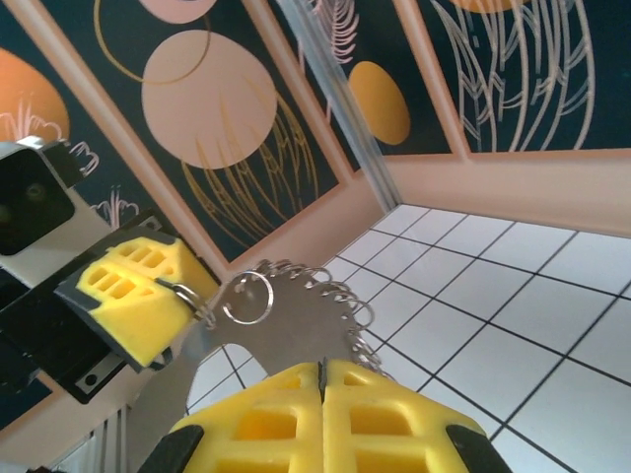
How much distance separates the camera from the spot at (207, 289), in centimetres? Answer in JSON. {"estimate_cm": 17.8}
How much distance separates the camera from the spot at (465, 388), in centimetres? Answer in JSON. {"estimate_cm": 43.1}
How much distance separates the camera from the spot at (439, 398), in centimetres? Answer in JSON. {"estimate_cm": 43.9}
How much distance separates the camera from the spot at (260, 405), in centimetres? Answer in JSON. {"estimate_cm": 7.0}
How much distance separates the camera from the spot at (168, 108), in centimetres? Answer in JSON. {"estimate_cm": 71.4}
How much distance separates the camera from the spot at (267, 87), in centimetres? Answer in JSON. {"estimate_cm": 78.5}
